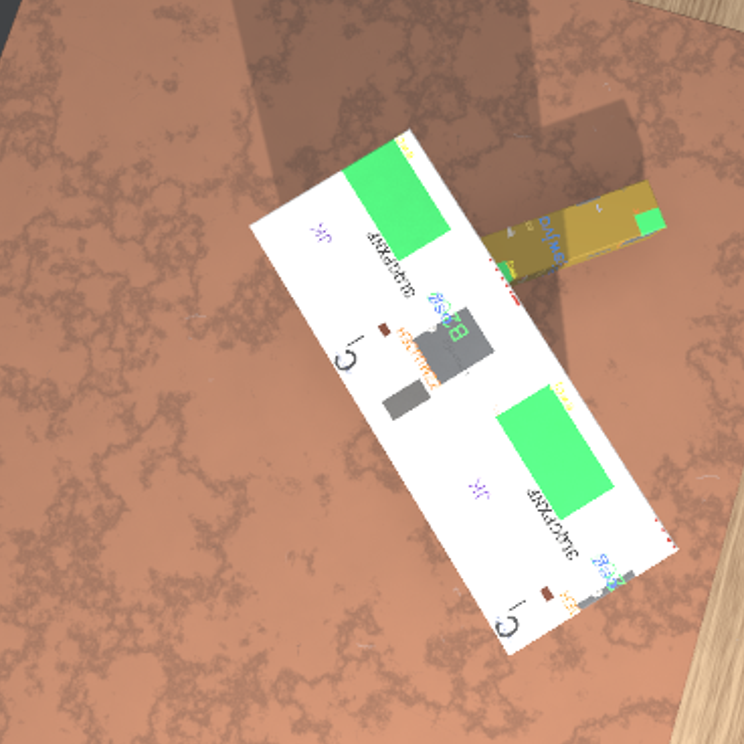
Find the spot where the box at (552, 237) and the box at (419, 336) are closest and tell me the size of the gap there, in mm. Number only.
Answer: 7
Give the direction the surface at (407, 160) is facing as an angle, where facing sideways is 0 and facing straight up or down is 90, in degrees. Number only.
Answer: 90
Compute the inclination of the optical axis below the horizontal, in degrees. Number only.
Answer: 87
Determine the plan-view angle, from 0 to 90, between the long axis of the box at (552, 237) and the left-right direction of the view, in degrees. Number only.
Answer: 19
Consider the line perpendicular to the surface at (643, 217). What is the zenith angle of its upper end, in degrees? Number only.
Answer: 0
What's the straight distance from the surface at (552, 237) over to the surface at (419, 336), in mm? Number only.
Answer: 179
